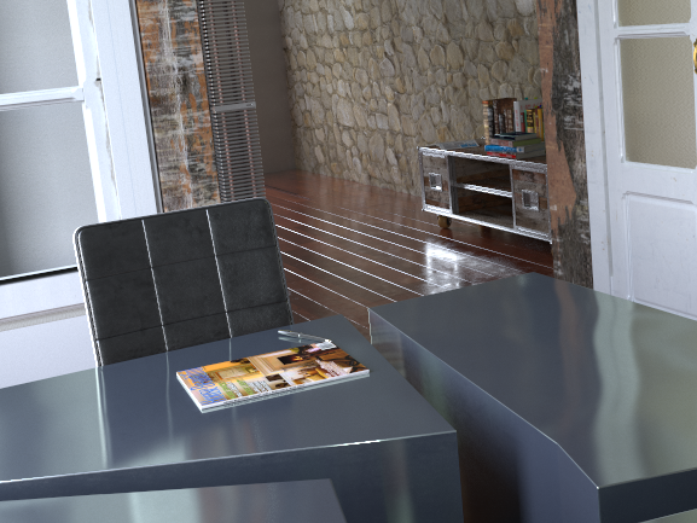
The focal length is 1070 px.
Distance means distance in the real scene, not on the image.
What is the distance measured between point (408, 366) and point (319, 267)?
12.1ft

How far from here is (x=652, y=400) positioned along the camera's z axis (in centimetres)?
165

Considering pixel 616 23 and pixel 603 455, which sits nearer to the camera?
pixel 603 455

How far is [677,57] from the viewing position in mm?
3257

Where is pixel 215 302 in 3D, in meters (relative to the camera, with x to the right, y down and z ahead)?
(-0.28, 0.09, 2.31)

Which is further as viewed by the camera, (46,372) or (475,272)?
(475,272)

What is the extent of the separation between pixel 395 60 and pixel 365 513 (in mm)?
6366

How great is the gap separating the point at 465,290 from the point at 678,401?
833mm

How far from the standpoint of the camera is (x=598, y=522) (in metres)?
1.40

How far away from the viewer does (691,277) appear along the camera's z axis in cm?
338

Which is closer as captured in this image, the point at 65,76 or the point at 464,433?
the point at 464,433

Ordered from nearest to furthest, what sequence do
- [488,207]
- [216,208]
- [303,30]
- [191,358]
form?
[191,358] < [216,208] < [488,207] < [303,30]

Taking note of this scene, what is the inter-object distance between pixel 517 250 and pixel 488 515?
3966mm

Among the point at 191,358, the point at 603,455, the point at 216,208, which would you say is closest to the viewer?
the point at 603,455

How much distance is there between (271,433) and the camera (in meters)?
1.69

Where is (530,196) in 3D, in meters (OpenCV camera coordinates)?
(0.94, -0.33, 5.44)

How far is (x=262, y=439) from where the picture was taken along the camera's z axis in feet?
5.48

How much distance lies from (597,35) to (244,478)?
2.44m

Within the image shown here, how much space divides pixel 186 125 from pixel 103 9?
1.18ft

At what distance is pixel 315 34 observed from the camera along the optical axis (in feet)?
29.6

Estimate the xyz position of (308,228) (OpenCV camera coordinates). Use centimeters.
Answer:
(-26, -21, 695)

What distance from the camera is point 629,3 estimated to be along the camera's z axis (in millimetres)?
3410

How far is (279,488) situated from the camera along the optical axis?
1.49 metres
